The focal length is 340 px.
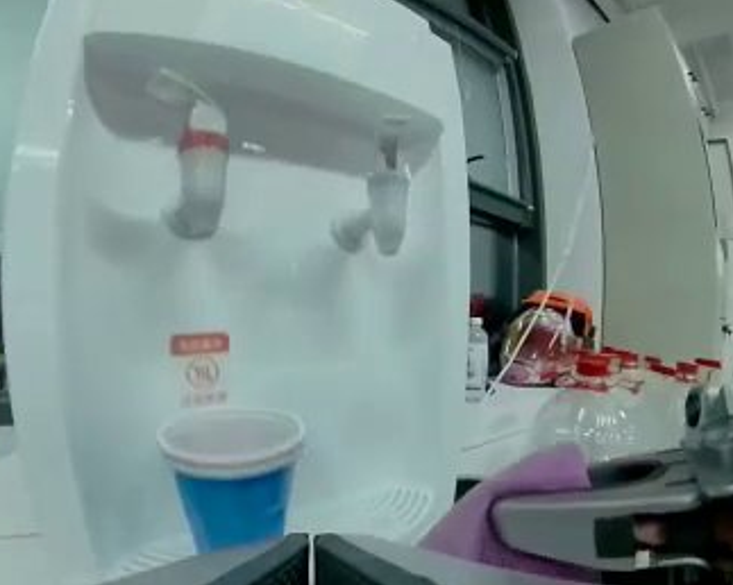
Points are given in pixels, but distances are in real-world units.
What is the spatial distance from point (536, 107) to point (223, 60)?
1680mm

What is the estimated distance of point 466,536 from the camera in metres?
0.153

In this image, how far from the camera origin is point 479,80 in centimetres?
146.8

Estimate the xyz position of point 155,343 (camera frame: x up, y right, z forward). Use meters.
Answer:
(-0.024, -0.115, 0.164)

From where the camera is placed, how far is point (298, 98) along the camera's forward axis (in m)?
0.214

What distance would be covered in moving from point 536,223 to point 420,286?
54.01 inches

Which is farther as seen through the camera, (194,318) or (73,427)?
(194,318)

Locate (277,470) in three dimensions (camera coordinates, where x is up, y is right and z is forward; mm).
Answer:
(-77, -37, 132)

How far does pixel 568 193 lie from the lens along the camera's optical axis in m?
1.349

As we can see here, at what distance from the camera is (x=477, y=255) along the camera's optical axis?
1.590 meters

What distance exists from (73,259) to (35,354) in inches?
1.98

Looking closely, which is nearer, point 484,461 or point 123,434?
point 123,434

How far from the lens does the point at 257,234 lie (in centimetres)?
20.7

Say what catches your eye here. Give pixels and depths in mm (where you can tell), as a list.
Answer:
- cloth (529,484): 155 mm
- water dispenser (257,246)
- blue cup (230,479): 119 mm

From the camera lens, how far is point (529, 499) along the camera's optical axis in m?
0.145

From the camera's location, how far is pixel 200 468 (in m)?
0.115

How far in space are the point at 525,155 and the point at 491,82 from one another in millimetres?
396

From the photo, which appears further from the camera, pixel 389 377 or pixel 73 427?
pixel 389 377
